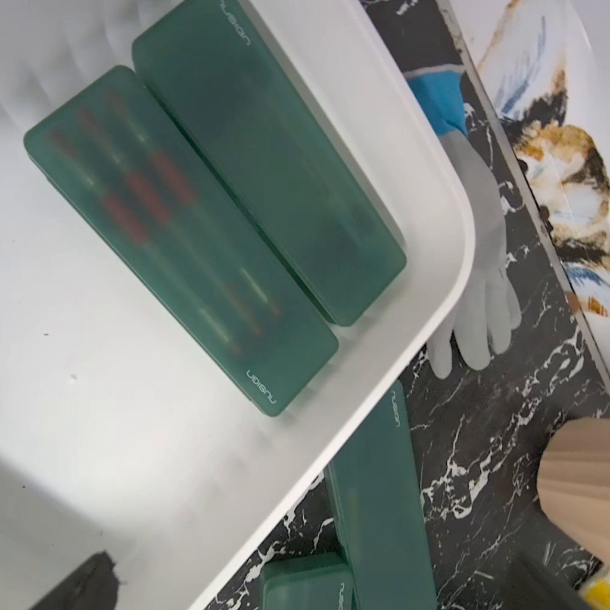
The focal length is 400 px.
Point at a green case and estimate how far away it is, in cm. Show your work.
Position in the image: (109, 150)
Edge pixels: (142, 281), (236, 206)
Size in the image = √((236 - 142)² + (281 - 206)²) = 120 px
Physical size ≈ 6.8 cm
Distance from the camera = focal length × physical size / size in the image = 400 × 6.8 / 120 = 22.7 cm
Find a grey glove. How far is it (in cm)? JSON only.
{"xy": [482, 321], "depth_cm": 32.9}
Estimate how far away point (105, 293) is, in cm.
24.4
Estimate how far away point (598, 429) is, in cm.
36.8
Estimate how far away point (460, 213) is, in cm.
25.1
